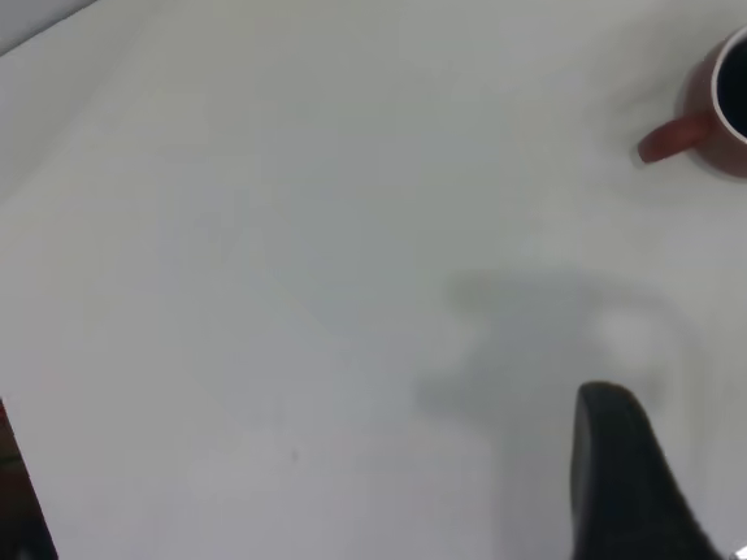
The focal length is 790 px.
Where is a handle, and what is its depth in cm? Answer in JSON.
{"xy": [677, 137], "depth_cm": 48.5}
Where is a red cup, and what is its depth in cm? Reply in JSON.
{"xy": [703, 130], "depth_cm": 48.2}
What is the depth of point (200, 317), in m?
0.620
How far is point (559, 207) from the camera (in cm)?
57.2
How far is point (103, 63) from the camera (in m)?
0.645
